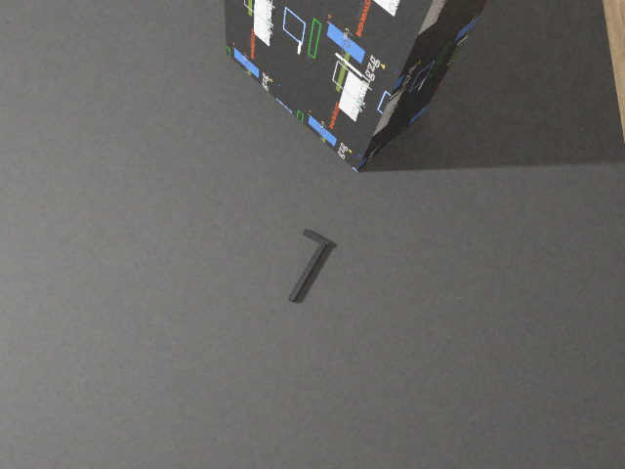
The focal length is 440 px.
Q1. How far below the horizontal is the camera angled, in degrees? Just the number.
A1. 65

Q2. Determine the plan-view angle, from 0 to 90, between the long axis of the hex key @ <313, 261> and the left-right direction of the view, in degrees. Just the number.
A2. 62

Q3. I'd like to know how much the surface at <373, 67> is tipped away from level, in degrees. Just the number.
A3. 90

